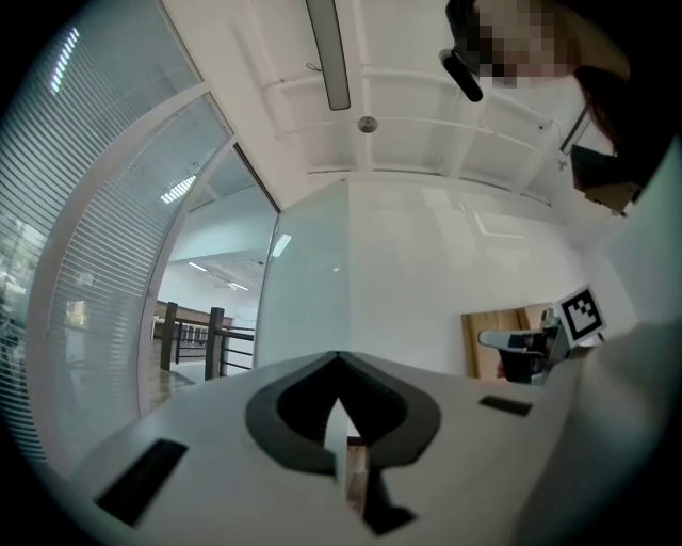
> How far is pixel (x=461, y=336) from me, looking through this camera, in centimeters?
125 cm.
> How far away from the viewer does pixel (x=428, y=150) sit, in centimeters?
199 cm.
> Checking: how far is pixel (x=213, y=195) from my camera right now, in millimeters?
2622 mm.
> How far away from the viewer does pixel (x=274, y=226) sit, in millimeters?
1617 mm.
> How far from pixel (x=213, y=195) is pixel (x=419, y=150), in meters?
3.94 m.
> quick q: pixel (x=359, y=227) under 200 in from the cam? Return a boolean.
True
